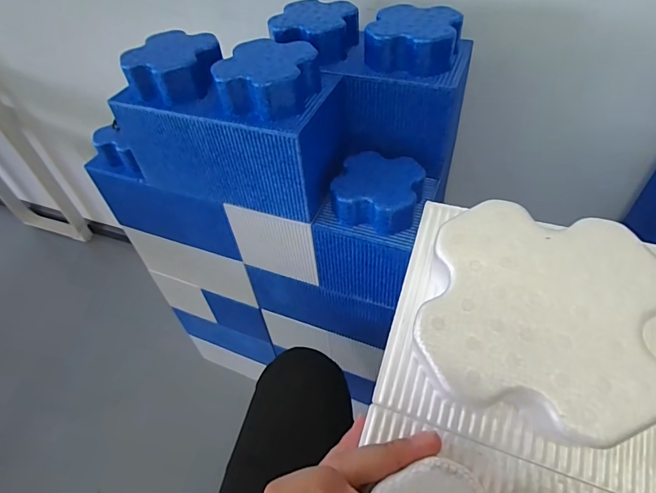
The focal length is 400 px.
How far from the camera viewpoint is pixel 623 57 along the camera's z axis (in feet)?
2.050

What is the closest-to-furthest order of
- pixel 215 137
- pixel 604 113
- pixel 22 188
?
pixel 215 137 → pixel 604 113 → pixel 22 188

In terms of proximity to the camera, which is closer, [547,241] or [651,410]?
[651,410]

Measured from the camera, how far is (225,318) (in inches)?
38.24

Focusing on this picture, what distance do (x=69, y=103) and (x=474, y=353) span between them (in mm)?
1699

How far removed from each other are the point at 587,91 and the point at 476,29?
0.218 metres

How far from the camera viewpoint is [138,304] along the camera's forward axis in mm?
2093

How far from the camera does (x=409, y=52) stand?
51.1 centimetres

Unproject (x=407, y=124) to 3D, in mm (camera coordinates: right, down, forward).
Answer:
(112, -174, 568)

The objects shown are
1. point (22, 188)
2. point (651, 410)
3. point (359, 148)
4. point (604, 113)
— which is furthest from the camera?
point (22, 188)

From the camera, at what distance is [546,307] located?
0.217m

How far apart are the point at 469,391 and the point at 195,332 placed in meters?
0.999

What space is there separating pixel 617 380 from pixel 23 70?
1.686 meters

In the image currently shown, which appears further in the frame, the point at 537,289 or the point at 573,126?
the point at 573,126

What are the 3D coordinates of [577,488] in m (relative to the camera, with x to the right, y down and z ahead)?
(0.132, 0.128, 0.226)

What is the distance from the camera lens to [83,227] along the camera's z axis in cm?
164.5

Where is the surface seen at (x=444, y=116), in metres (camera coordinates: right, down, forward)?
(0.155, -0.175, 0.536)

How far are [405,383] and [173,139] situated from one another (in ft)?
1.512

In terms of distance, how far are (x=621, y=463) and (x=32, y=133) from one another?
1690 millimetres

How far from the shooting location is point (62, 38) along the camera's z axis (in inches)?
53.80

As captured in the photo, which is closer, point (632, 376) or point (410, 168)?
point (632, 376)

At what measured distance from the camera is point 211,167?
569mm

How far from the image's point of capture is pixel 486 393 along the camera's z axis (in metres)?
0.207
